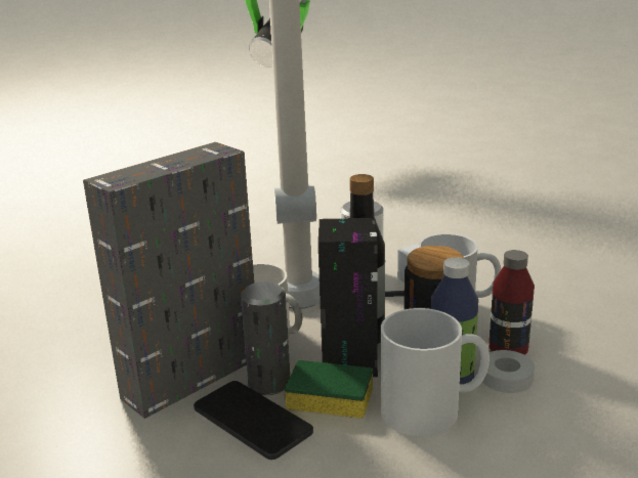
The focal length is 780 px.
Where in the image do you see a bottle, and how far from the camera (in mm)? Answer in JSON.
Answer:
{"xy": [512, 305], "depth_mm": 984}

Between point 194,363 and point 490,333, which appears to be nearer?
point 194,363

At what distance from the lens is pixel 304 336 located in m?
1.083

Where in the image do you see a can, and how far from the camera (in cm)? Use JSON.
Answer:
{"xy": [265, 337], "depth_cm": 92.2}

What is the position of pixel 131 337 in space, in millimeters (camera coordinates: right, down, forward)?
(-210, 110, 880)

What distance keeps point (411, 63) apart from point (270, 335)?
1.875m

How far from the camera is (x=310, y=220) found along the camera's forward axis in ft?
3.633

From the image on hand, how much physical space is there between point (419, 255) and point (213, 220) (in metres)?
0.271

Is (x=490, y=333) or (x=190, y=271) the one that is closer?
(x=190, y=271)

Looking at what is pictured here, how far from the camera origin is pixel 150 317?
0.890 meters

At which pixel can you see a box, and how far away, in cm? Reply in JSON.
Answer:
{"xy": [348, 292], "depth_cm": 93.7}

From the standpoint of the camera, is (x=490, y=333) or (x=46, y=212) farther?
(x=46, y=212)

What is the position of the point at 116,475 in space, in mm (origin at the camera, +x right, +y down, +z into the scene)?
(-217, 253, 841)

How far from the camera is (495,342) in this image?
1.020m

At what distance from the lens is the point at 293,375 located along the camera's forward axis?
944mm

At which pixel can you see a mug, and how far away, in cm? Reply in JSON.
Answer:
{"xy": [424, 373], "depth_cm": 84.4}

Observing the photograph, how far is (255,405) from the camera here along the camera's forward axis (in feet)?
3.050

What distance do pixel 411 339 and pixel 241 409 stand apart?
218mm

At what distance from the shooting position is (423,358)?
837 mm

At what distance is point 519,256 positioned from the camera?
978 millimetres

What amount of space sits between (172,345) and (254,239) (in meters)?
0.478
